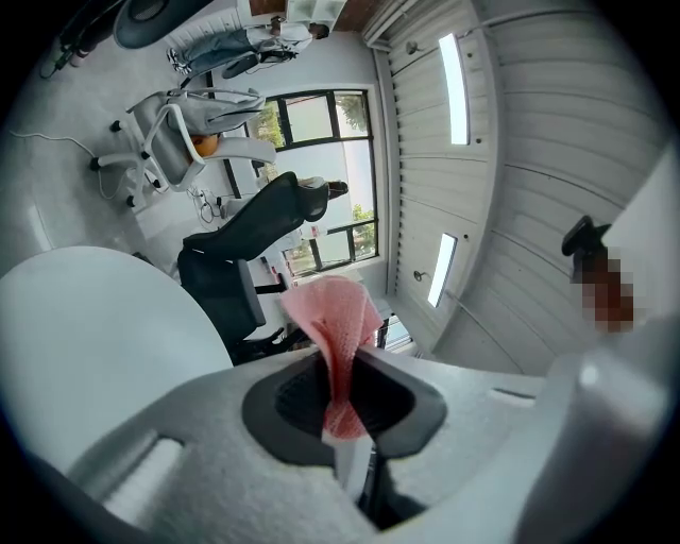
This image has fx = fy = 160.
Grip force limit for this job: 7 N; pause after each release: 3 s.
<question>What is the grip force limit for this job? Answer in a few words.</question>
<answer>7 N</answer>
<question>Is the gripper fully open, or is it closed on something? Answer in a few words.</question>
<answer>Closed on something</answer>
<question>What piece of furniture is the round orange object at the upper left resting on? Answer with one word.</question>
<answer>Chair</answer>
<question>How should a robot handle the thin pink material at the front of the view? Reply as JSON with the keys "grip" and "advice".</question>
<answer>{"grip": "gentle pinch", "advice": "Move it slowly and keep it from snagging or tearing."}</answer>
<question>Need depth of the cloth located at (339, 318) from the camera. A rough figure will do.</question>
<answer>0.1 m</answer>
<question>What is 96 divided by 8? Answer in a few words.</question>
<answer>12</answer>
